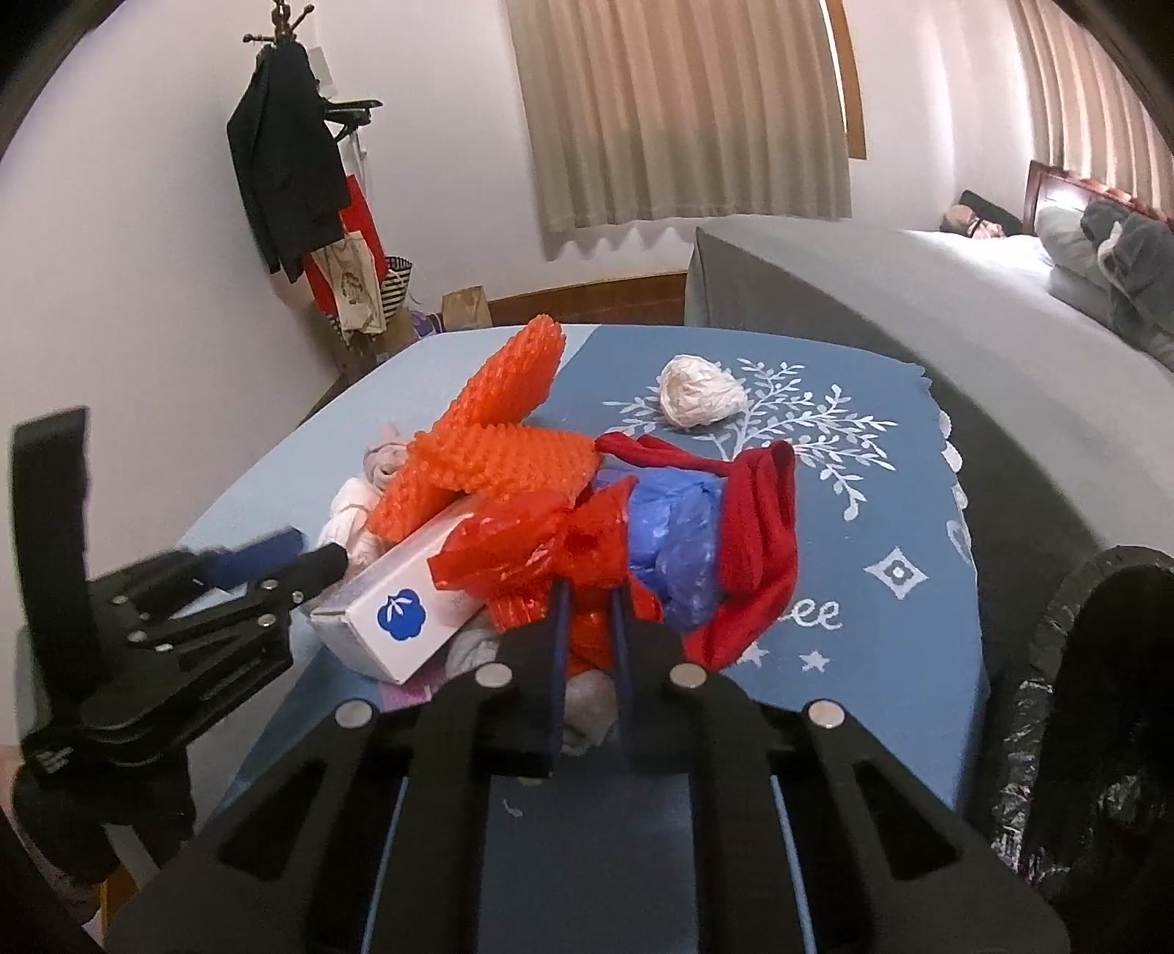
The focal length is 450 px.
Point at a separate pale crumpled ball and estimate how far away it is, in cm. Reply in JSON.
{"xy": [701, 393], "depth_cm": 27.0}
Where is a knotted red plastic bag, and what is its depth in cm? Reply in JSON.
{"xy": [544, 558], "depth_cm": 12.1}
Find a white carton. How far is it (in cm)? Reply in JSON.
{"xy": [408, 610], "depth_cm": 13.3}
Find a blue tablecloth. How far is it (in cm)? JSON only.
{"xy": [881, 661], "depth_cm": 14.5}
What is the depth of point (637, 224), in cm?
180.0
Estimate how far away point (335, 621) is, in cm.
12.2
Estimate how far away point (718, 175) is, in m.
1.60
